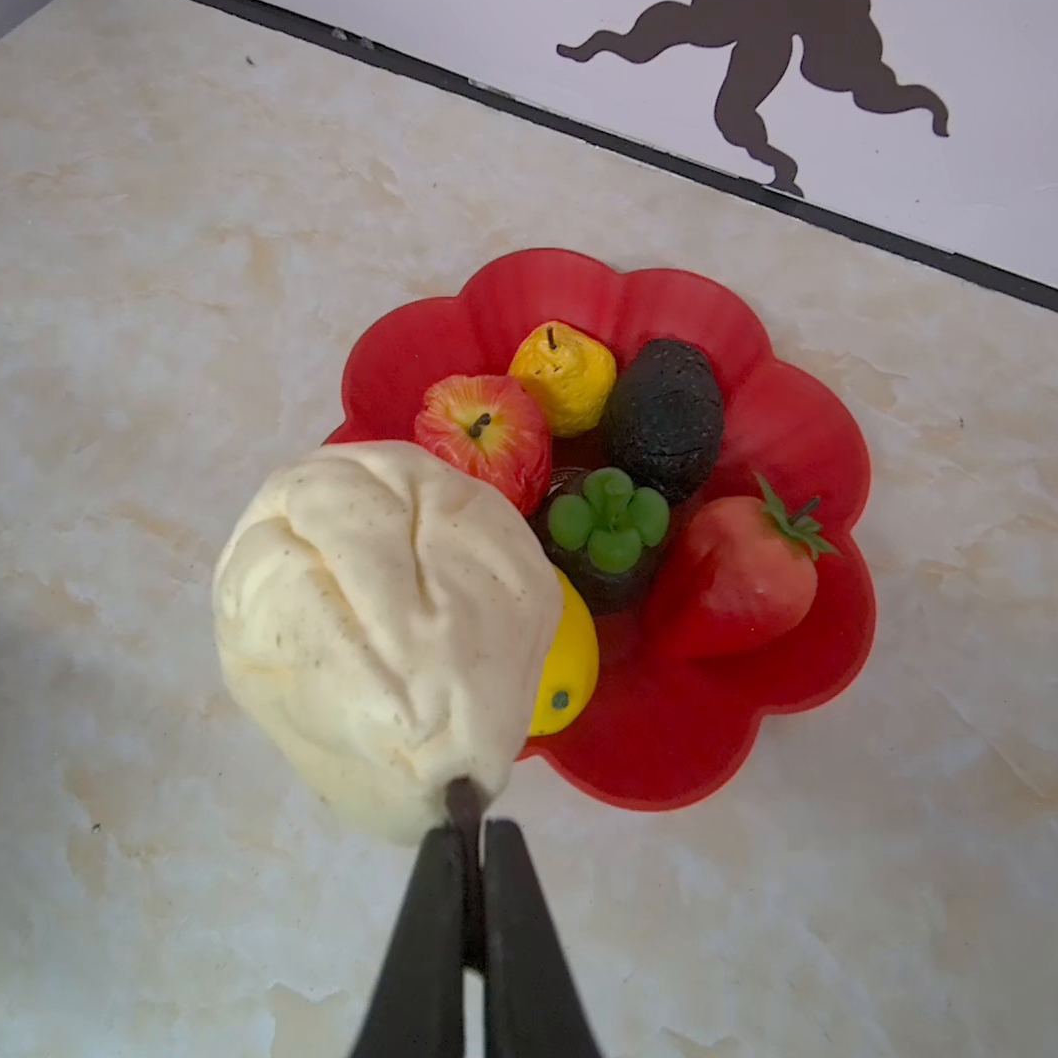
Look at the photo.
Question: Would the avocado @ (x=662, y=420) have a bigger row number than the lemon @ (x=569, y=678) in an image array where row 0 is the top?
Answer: no

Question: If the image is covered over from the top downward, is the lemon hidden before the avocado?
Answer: no

